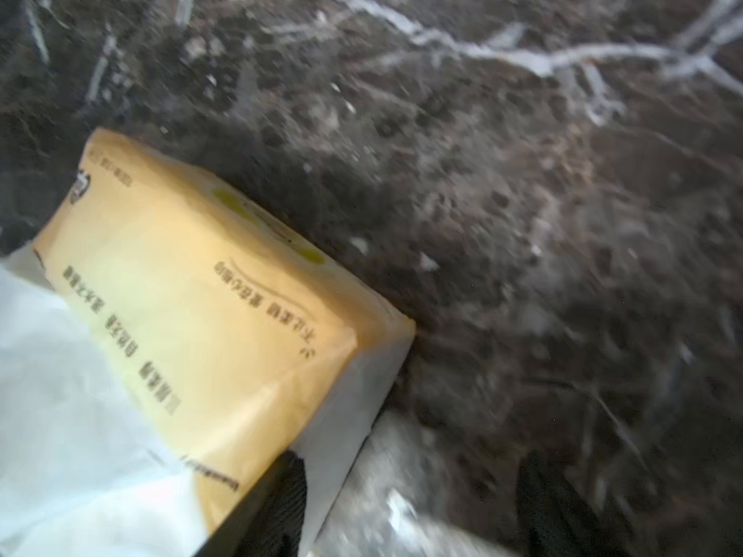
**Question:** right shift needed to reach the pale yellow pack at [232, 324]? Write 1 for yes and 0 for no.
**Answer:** 0

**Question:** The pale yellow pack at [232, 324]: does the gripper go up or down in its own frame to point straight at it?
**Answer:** up

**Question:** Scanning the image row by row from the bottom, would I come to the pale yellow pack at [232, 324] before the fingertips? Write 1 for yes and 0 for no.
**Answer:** 0

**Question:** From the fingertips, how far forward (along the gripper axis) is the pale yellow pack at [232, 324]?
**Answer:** 0.014 m

